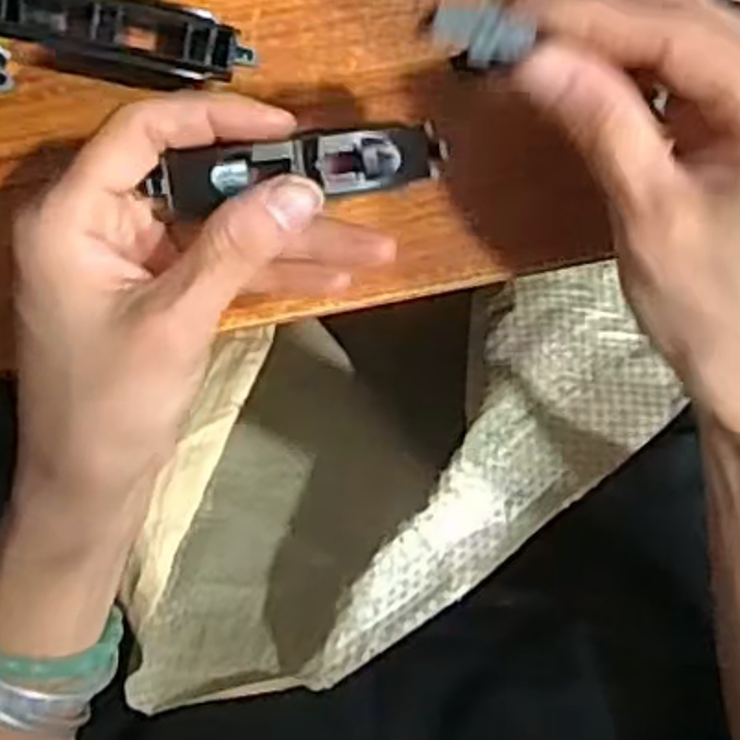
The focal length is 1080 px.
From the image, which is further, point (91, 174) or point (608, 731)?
point (608, 731)

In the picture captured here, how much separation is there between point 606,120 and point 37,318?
0.15 m

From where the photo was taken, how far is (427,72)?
0.34 metres

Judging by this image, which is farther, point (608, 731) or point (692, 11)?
point (608, 731)

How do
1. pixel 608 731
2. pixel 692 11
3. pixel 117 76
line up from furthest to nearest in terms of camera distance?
pixel 608 731, pixel 117 76, pixel 692 11

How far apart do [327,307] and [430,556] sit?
0.12m

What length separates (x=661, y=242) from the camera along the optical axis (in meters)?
0.26

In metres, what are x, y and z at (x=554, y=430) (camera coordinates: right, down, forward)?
(0.074, 0.024, 0.428)

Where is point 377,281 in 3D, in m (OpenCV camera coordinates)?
(0.002, -0.028, 0.345)

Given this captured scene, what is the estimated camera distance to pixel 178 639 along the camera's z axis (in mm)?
428

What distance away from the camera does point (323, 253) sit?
0.30 m

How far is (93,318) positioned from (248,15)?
11.6 cm

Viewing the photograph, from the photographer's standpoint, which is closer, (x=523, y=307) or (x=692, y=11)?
(x=692, y=11)

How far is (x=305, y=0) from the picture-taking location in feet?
1.10

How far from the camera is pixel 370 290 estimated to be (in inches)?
13.59

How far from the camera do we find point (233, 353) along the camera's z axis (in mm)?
419

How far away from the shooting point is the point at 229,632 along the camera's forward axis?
432 millimetres

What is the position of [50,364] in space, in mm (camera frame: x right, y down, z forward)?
(-83, -1, 280)

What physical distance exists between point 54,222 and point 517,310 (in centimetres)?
22.4

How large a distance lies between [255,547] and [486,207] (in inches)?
7.91

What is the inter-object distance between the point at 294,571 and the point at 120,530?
15.6 cm

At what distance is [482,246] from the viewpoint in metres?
0.35

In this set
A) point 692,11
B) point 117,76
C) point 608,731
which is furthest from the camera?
point 608,731
